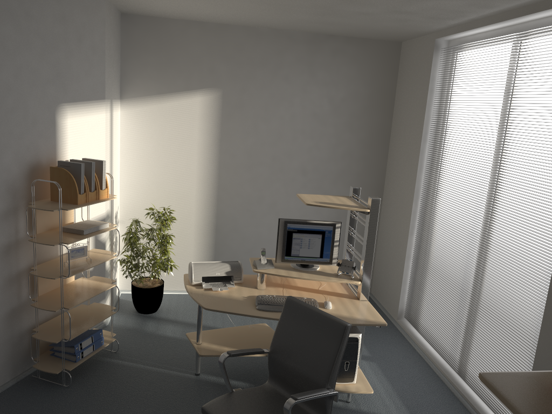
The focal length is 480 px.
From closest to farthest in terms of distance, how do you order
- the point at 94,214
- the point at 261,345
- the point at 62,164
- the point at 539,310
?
the point at 539,310 → the point at 62,164 → the point at 261,345 → the point at 94,214

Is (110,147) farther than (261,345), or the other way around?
(110,147)

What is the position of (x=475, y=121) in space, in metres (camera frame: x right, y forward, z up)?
(1.73, 4.15, 0.74)

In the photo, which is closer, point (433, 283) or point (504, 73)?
point (504, 73)

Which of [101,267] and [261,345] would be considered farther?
[101,267]

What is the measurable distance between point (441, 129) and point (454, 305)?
170 cm

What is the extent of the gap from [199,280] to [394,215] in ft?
8.12

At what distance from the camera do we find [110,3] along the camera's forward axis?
4.27m

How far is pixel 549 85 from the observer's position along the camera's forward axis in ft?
10.8

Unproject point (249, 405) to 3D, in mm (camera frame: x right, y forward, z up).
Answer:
(-150, 2687, -1117)

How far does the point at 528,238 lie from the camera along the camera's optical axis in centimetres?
325

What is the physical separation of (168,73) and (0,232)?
242cm

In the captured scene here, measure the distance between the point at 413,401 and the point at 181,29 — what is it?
4103mm

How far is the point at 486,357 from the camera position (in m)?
3.65

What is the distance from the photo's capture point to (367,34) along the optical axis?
16.2 ft

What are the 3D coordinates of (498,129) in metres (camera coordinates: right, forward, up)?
(1.69, 3.63, 0.59)

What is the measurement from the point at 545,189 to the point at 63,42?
3.68 meters

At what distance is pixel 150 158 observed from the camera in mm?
5153

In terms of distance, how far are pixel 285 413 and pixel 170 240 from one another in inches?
113

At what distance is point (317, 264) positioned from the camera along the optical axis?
397 cm

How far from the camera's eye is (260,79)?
16.9ft

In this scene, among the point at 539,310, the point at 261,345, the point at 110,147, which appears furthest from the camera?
the point at 110,147

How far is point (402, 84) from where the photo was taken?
523cm
